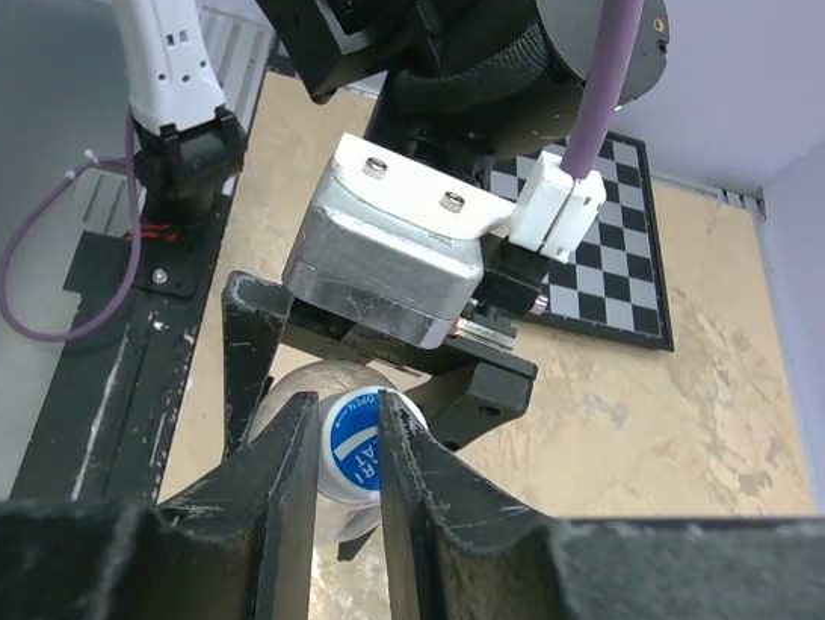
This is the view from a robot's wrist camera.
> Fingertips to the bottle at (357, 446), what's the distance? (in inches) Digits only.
0.5
